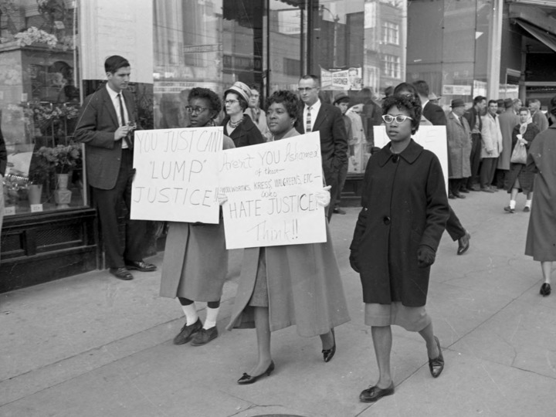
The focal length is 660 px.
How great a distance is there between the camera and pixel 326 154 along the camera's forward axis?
6519 millimetres

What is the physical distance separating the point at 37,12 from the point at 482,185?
33.3 ft

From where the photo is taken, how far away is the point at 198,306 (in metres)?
5.94

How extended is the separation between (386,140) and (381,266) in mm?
3158

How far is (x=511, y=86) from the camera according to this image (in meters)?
18.3

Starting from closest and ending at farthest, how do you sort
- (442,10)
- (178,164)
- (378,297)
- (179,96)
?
1. (378,297)
2. (178,164)
3. (179,96)
4. (442,10)

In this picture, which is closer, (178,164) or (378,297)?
(378,297)

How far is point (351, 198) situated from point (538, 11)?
11.2m

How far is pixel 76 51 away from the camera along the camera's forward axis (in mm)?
6962

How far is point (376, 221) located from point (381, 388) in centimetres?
102

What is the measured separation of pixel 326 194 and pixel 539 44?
18.4 m

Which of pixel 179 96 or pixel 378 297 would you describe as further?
pixel 179 96

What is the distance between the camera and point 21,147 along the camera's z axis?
6767 millimetres

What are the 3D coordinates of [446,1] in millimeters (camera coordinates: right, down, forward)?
(4013, -4931, 15666)

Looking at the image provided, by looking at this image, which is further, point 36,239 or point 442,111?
point 442,111

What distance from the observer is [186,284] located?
4780 mm

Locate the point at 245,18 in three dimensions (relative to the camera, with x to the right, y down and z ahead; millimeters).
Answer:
(-524, -3031, 10560)

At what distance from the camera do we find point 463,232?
14.1 ft

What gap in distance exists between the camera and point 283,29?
11406 mm

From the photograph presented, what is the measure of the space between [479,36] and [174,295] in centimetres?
1355

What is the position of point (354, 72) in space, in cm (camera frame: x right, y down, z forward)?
(140, -250, 1214)

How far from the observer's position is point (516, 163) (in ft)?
38.3

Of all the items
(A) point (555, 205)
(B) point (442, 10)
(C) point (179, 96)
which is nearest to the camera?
(A) point (555, 205)
